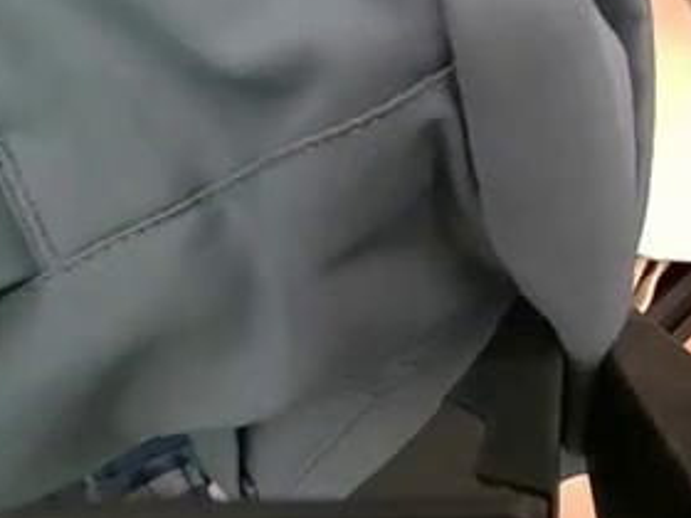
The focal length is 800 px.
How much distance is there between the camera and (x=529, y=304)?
3.75 inches

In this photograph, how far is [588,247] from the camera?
0.094 metres

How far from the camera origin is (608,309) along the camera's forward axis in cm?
9.0

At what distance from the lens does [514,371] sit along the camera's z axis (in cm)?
7.8

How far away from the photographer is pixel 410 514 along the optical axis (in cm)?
3.5

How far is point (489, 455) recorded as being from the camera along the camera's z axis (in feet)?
0.207

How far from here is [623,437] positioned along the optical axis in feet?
0.249

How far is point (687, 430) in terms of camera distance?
0.212 feet
